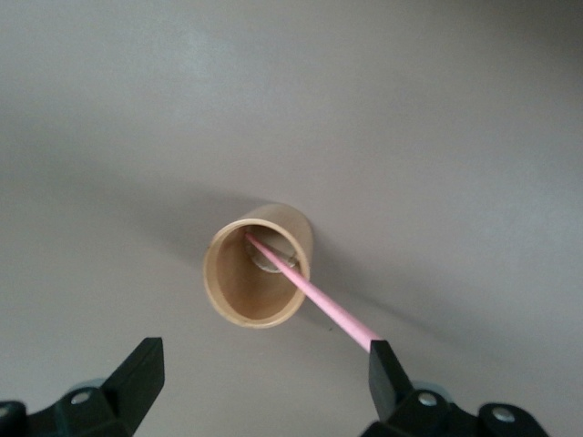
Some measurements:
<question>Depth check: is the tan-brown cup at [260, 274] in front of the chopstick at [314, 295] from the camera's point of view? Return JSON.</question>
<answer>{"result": false}</answer>
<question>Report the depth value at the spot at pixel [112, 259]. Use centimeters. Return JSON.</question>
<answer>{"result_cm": 39.9}</answer>
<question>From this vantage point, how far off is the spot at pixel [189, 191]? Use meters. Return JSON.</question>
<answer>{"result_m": 0.381}</answer>
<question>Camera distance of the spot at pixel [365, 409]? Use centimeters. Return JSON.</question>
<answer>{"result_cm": 40.4}</answer>
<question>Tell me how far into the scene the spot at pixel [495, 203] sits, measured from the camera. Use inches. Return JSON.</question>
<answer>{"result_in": 14.2}</answer>
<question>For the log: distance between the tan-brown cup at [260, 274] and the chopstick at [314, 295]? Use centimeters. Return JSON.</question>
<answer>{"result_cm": 13.9}</answer>
